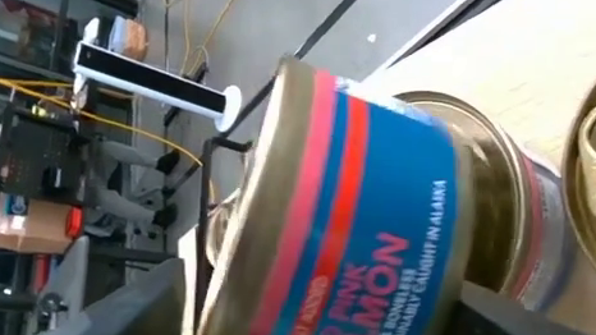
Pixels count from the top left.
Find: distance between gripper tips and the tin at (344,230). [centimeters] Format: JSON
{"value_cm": 3.9}
